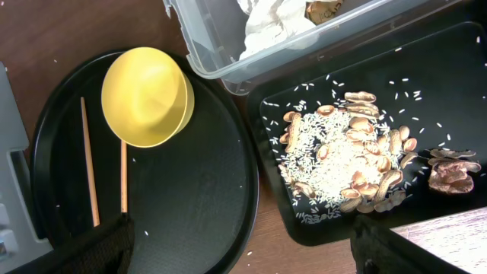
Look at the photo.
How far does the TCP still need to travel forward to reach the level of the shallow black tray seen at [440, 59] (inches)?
about 8.0in
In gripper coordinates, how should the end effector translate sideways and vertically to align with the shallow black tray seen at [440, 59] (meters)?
right by 0.212m, up by 0.037m
